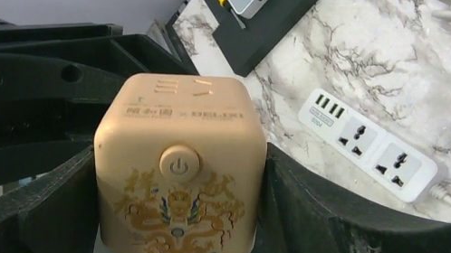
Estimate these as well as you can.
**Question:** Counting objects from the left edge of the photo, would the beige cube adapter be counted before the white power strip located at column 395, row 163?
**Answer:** yes

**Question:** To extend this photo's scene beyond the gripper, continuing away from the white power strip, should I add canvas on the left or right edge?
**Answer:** left

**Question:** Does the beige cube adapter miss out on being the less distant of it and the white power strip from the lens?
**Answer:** no

